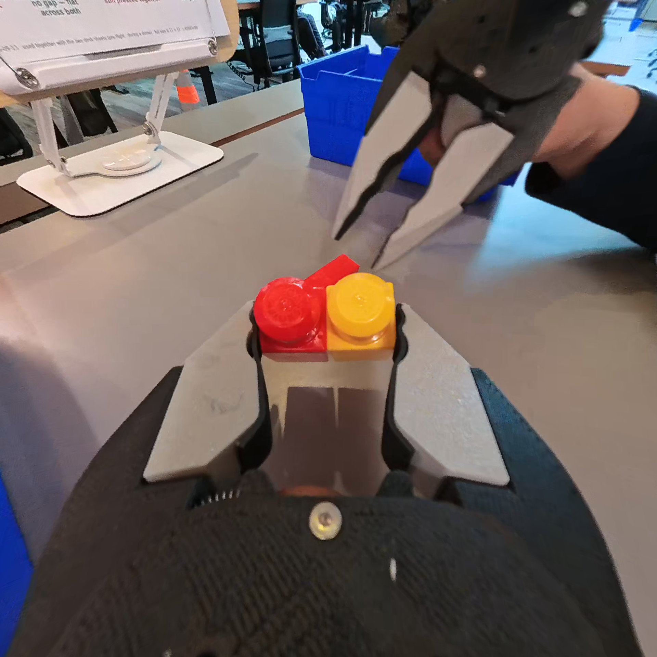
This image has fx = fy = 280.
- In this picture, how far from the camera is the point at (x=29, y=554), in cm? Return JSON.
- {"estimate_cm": 13.6}
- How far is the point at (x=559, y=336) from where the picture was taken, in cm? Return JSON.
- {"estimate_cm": 22.6}
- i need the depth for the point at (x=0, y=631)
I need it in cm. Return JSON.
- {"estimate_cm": 9.8}
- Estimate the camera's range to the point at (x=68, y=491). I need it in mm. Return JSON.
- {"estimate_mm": 153}
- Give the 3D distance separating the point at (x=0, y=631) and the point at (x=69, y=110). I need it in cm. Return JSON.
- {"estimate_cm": 237.5}
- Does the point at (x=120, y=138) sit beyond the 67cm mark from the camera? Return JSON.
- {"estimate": false}
